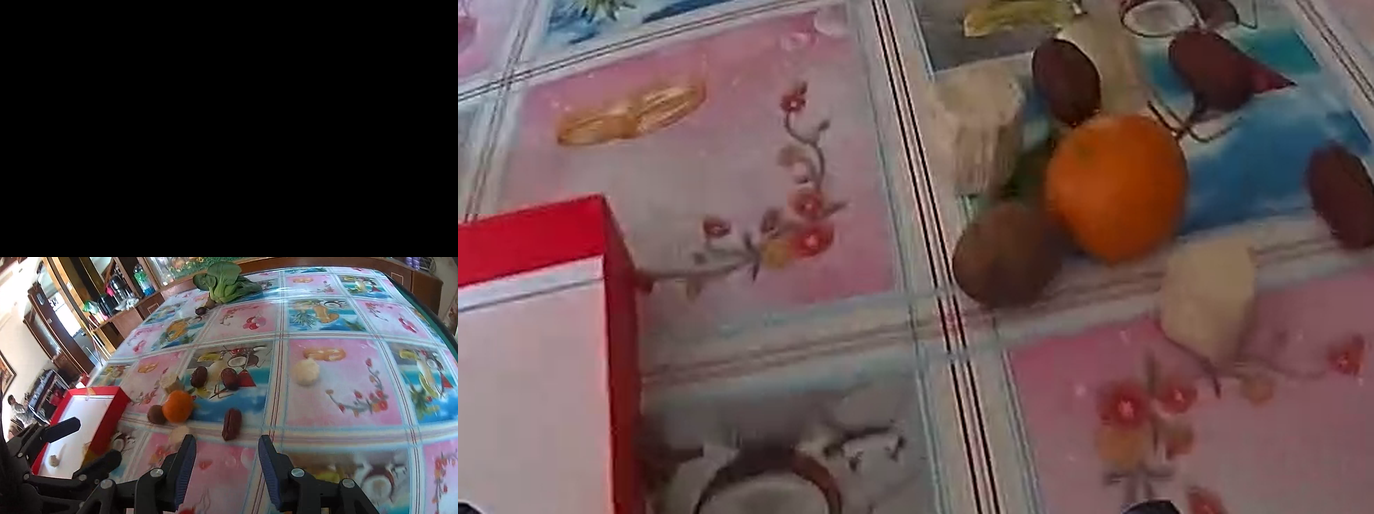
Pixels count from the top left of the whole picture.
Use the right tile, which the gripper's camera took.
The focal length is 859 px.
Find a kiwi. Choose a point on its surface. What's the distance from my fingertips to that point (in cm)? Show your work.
Where the fingertips would meet: at (798, 507), depth: about 13.1 cm
Kiwi: at (1009, 252), depth: about 17.9 cm
Ahead = object depth - fingertip depth = 17.9 - 13.1 = 4.8 cm
Right of the fingertips: about 4.5 cm
Down from the fingertips: about -4.2 cm
Total distance = sqrt(ahead^2 + right^2 + down^2) = sqrt(4.8^2 + 4.5^2 + (-4.2)^2) = 7.8 cm
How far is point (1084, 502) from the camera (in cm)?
15.8
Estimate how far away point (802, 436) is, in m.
0.183
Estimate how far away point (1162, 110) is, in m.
0.217
